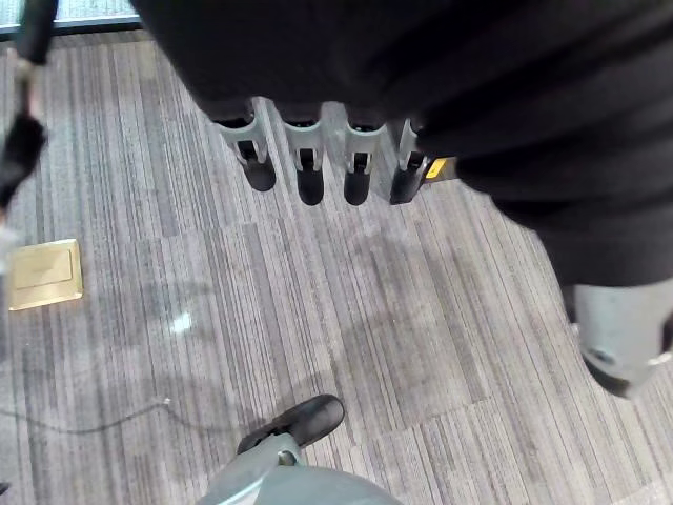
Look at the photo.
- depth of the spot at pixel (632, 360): 95 millimetres
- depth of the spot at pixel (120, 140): 616 millimetres
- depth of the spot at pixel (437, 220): 680 millimetres
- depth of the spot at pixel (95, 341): 536 millimetres
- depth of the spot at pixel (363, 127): 142 millimetres
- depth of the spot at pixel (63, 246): 560 millimetres
